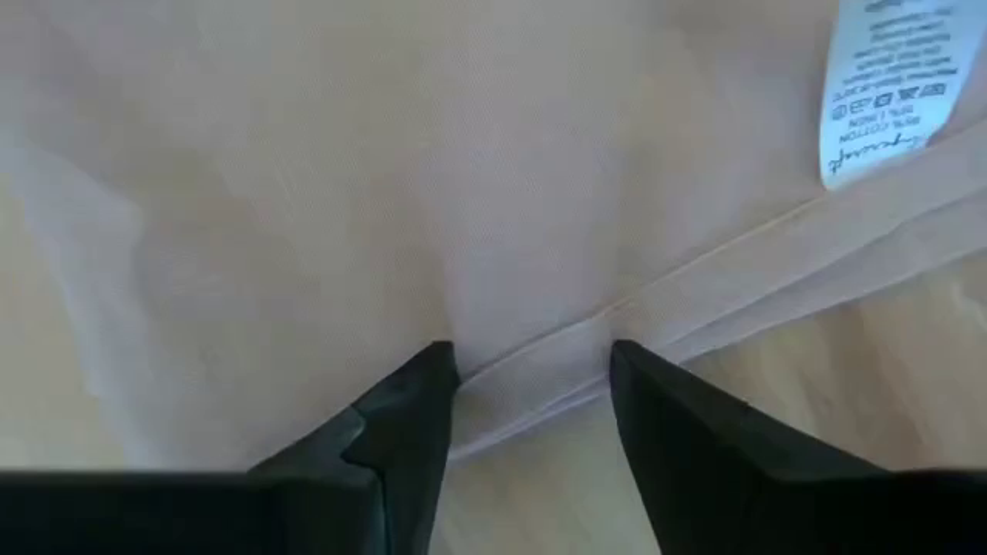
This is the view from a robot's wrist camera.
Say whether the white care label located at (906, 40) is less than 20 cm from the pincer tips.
Yes

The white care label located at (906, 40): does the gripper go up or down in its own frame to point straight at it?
Up

